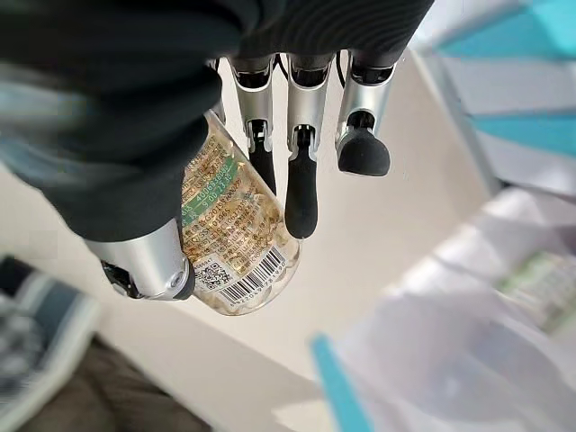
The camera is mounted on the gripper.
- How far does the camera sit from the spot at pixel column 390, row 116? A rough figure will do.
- 52 centimetres
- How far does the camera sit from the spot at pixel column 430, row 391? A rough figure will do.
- 28 centimetres
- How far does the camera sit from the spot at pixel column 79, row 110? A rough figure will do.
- 4 centimetres
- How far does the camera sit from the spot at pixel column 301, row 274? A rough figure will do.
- 59 centimetres
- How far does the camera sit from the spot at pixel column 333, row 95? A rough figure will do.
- 50 centimetres
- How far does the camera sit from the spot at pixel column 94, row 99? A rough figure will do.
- 4 centimetres
